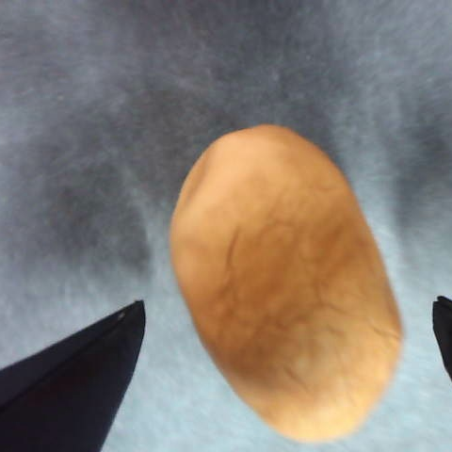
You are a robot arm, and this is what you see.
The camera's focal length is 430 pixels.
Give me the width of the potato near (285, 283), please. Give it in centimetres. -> 5.5cm
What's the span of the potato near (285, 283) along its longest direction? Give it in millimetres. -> 91mm
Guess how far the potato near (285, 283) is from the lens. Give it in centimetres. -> 11.0cm
